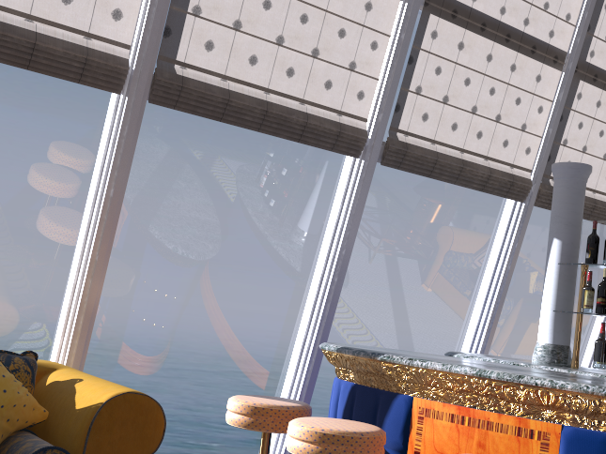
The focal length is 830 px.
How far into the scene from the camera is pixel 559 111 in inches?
229

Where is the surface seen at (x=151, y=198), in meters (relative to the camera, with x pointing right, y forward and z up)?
(-4.44, 25.07, 0.83)

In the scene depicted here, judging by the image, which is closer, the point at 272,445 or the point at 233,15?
the point at 233,15

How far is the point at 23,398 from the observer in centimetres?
321

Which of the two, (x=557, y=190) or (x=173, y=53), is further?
(x=557, y=190)

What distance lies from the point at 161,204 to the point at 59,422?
22.2 metres

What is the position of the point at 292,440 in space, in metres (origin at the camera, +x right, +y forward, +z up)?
(-0.04, 3.18, -0.82)

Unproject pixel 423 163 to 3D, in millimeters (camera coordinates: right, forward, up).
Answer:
(762, 5266, 402)

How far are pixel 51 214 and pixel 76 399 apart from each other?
21.8m

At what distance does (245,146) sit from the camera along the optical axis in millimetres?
26308

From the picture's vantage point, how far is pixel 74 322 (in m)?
4.31

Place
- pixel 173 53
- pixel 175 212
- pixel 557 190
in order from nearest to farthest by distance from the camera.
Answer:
pixel 173 53
pixel 557 190
pixel 175 212

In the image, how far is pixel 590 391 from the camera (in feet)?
9.50

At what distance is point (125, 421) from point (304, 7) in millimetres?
2519

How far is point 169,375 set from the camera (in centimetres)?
2519

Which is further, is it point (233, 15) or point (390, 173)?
point (390, 173)

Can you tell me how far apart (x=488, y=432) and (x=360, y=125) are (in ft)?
7.52

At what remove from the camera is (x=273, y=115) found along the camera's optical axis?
15.1ft

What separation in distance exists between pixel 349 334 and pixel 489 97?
21648mm

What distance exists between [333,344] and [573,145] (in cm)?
299

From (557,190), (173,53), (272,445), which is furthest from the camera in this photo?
(272,445)

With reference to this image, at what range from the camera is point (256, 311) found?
25780 millimetres

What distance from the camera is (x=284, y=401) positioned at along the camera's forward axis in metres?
3.83
